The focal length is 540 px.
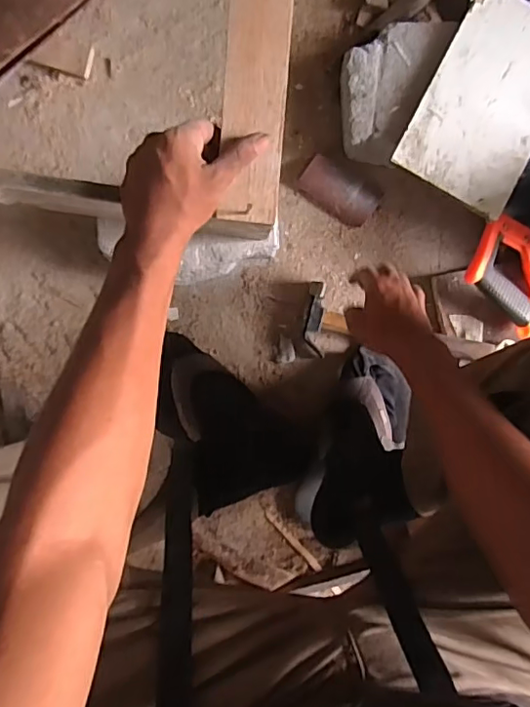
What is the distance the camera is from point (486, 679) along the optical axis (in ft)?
1.279

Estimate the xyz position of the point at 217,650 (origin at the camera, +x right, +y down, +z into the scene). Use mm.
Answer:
(-32, 218, 422)

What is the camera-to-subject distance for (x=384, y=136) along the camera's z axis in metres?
0.627

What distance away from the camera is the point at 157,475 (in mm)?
542

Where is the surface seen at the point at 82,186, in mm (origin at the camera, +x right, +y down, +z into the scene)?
(-155, -146, 487)

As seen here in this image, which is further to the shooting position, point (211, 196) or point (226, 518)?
point (226, 518)

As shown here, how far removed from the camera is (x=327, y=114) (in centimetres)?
69.8

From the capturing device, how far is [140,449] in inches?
14.56

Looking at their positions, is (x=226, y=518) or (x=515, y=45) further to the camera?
(x=226, y=518)

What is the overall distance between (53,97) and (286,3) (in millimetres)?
363

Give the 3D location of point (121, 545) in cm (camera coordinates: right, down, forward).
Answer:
(-8.2, 11.2, 34.1)

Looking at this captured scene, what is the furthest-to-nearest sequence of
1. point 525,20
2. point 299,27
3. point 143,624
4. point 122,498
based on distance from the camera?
point 299,27, point 525,20, point 143,624, point 122,498

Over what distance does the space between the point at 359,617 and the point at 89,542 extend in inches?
8.72

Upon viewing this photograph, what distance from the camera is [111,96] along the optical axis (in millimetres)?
683

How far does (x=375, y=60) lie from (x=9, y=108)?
1.462 feet

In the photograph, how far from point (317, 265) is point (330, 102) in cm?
21.6

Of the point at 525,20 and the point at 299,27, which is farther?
the point at 299,27

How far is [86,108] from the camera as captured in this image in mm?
683

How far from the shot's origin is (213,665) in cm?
41.5

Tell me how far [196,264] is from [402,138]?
0.928 feet

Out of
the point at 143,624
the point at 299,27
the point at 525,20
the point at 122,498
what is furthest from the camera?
the point at 299,27

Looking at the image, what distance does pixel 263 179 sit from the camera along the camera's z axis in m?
0.469

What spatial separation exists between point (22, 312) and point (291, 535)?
44.7 centimetres
